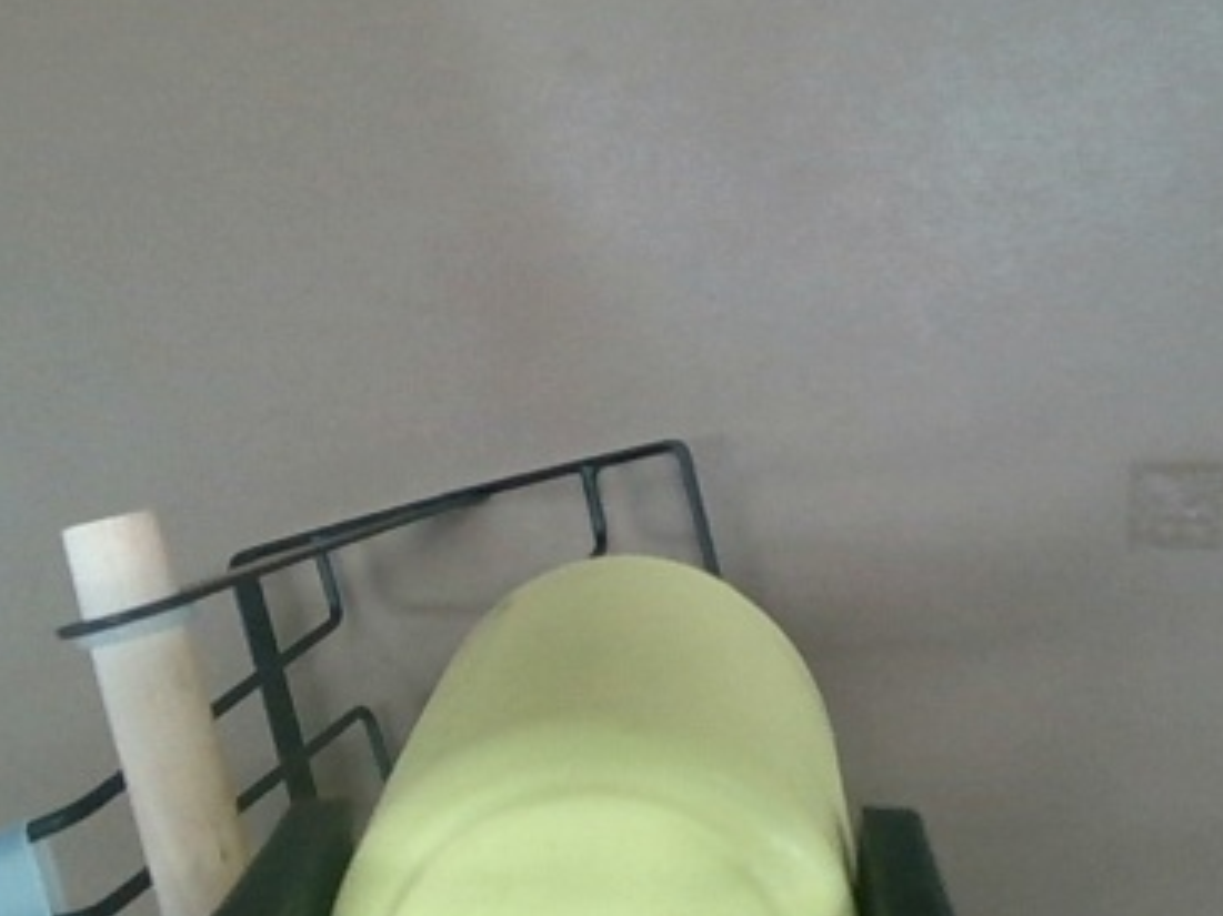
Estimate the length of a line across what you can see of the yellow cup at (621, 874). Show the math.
Actual size: about 5.3 cm
Opposite edges: (348, 874), (848, 874)
Size in pixels = 848 - 348 = 500 px
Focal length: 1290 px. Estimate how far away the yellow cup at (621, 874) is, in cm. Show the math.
Depth = focal length * actual size / size in pixels = 1290 * 5.3 / 500 = 13.7 cm
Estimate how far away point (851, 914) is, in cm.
13.8
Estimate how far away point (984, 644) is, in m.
0.35
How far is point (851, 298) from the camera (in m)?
0.35
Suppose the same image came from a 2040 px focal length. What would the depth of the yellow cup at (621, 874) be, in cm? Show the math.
Depth = focal length * actual size / size in pixels = 2040 * 5.3 / 500 = 21.6 cm
